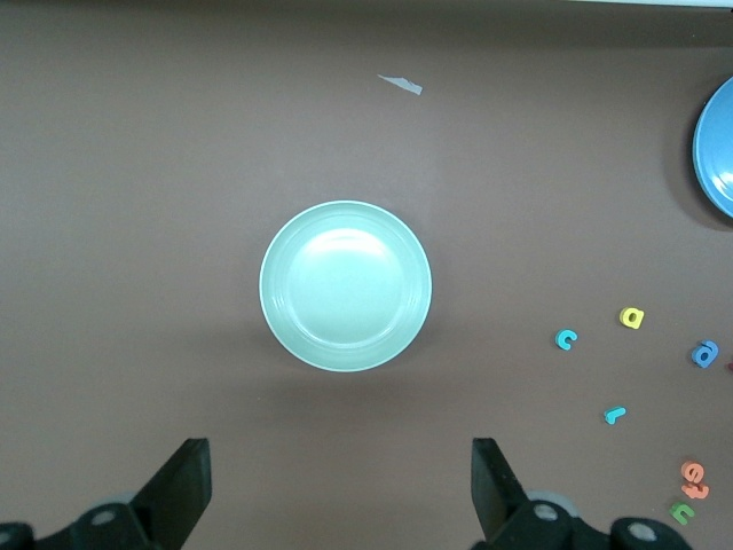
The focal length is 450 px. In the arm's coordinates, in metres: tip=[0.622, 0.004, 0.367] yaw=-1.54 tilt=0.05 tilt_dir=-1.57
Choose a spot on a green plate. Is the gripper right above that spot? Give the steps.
Green plate: pixel (345, 287)
Going straight down, the gripper lands at: (346, 305)
Gap right in the picture ≈ -0.001 m
Gap up in the picture ≈ 0.022 m
Picture right, in the arm's axes = (cos(yaw), sin(yaw)) = (cos(-1.54), sin(-1.54)) = (0.031, -1.000)
Picture up, in the arm's axes = (-sin(yaw), cos(yaw)) = (1.000, 0.031)
Move = gap right × picture right + gap up × picture up = -0.001 × (0.031, -1.000) + 0.022 × (1.000, 0.031) = (0.022, 0.002) m
New position = tip + move = (0.622, 0.004) + (0.022, 0.002) = (0.644, 0.006) m
Distance to move = √(0.022² + 0.002²) = 0.022 m
Lined up (within 0.02 m)? 0.022 ≥ 0.02, so no
